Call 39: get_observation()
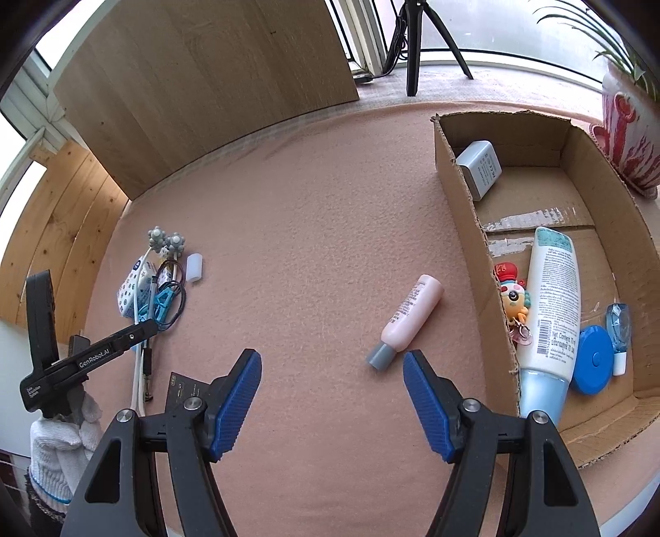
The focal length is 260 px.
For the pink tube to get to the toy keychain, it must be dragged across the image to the right.
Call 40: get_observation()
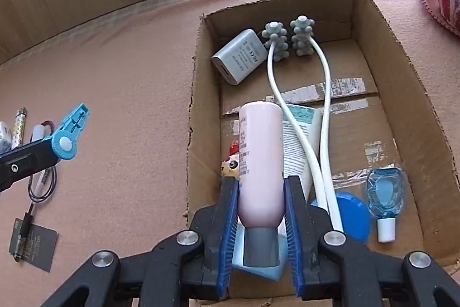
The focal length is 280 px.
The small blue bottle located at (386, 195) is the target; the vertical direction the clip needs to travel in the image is down.
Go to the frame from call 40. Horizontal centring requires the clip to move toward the right.
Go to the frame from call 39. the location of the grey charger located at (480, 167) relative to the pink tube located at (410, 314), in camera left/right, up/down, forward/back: 6.8 cm to the right, 11.2 cm up and 0.2 cm forward
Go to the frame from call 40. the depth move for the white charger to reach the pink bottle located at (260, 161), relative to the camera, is closer
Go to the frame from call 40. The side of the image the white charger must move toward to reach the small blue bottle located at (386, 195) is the right.
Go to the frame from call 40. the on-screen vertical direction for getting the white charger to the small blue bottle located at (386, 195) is down
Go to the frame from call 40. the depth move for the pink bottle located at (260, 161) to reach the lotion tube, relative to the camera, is farther
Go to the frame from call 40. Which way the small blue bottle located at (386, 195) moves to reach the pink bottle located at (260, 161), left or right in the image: left.
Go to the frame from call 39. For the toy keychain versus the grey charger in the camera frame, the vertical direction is down.
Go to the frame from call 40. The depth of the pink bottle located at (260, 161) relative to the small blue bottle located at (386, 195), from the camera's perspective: closer.
